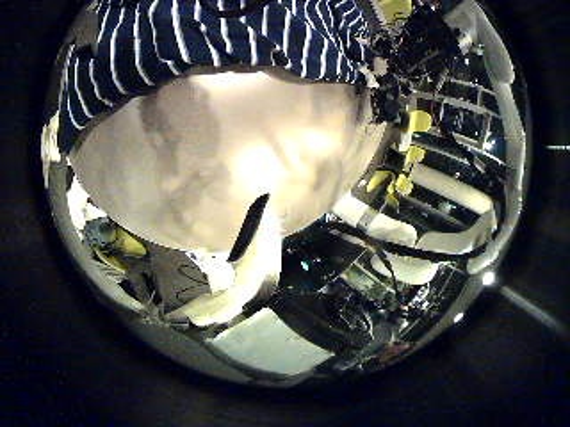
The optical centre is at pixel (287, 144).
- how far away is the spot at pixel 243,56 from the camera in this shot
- about 124 mm
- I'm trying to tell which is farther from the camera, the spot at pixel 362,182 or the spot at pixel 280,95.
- the spot at pixel 362,182
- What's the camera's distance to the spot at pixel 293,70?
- about 175 mm
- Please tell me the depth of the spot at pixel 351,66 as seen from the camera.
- about 214 mm
